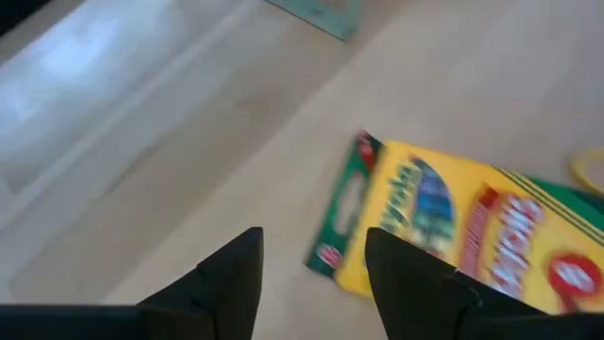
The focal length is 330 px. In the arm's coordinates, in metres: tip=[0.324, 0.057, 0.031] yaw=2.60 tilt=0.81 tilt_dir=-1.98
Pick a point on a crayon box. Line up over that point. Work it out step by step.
Crayon box: at (453, 233)
Spot straight below the gripper: (319, 268)
Gap right in the picture ≈ 0.056 m
Gap up in the picture ≈ 0.010 m
Picture right, in the arm's axes = (cos(yaw), sin(yaw)) = (cos(2.60), sin(2.60)) = (-0.857, 0.516)
Picture up, in the arm's axes = (-sin(yaw), cos(yaw)) = (-0.516, -0.857)
Move = gap right × picture right + gap up × picture up = 0.056 × (-0.857, 0.516) + 0.010 × (-0.516, -0.857) = (-0.053, 0.020) m
Goal = tip + move = (0.324, 0.057) + (-0.053, 0.020) = (0.271, 0.077) m
Length of the move = √((-0.053)² + 0.020²) = 0.057 m
Lined up to begin with (within 0.02 m)? 0.057 ≥ 0.02, so no
